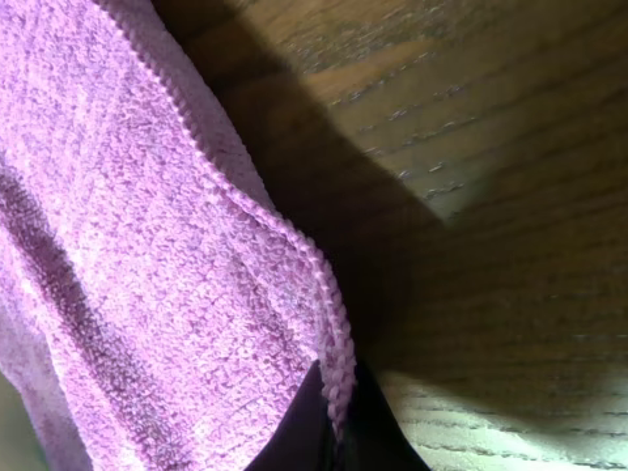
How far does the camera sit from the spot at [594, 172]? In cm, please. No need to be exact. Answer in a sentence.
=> Looking through the camera, the spot at [594, 172] is about 6 cm away.
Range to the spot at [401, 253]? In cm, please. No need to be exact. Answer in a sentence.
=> The estimated depth of the spot at [401, 253] from the camera is 9 cm.
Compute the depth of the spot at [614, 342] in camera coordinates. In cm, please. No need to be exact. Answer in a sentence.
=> The camera is separated from the spot at [614, 342] by 7 cm.
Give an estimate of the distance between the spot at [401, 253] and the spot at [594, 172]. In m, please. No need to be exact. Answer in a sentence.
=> A straight line from the spot at [401, 253] to the spot at [594, 172] would be 0.04 m long.
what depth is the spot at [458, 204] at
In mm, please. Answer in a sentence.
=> The range from the camera to the spot at [458, 204] is 78 mm.
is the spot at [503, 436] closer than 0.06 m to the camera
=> No
